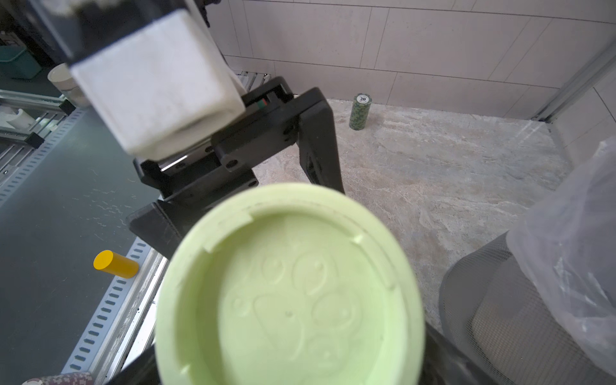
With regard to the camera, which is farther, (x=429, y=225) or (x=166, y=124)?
(x=429, y=225)

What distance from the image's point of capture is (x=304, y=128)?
0.13 m

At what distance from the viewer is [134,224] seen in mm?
125

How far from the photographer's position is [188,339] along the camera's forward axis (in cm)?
6.4

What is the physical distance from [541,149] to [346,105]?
0.47 m

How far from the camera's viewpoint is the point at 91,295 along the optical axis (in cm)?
37.7

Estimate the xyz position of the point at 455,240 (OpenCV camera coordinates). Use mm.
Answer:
(295, 64, 405)

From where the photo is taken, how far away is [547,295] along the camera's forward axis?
154 mm

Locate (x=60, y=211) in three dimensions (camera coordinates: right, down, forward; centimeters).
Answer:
(-50.6, 1.3, 45.7)

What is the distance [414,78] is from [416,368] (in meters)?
0.69

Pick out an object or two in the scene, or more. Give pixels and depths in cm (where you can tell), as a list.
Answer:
- small green can [359, 111]: 50.2 cm
- pale green lid [290, 299]

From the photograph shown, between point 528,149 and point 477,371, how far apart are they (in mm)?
677

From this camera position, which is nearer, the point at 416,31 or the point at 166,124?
the point at 166,124

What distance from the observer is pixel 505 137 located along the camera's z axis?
523 mm

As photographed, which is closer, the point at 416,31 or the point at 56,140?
the point at 416,31

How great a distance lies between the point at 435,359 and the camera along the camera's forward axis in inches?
2.80

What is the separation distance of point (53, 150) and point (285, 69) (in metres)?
0.63

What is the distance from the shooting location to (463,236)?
0.41 meters
